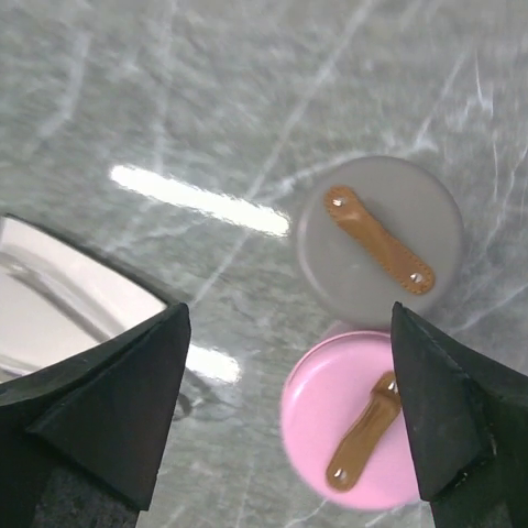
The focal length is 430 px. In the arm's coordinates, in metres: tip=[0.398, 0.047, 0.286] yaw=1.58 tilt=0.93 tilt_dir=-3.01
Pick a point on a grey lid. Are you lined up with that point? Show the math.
Grey lid: at (383, 235)
Spot straight below the gripper: (326, 300)
Offset right in the picture ≈ 0.034 m
Offset up in the picture ≈ 0.038 m
Picture right, in the arm's axes = (cos(yaw), sin(yaw)) = (cos(1.58), sin(1.58)) = (-0.009, 1.000)
Picture up, in the arm's axes = (-sin(yaw), cos(yaw)) = (-1.000, -0.009)
Move = offset right × picture right + offset up × picture up = 0.034 × (-0.009, 1.000) + 0.038 × (-1.000, -0.009) = (-0.038, 0.034) m
Target = tip + move = (0.398, 0.047) + (-0.038, 0.034) = (0.360, 0.081) m
Length of the move = √((-0.038)² + 0.034²) = 0.051 m
Lined up (within 0.02 m)? 0.051 ≥ 0.02, so no
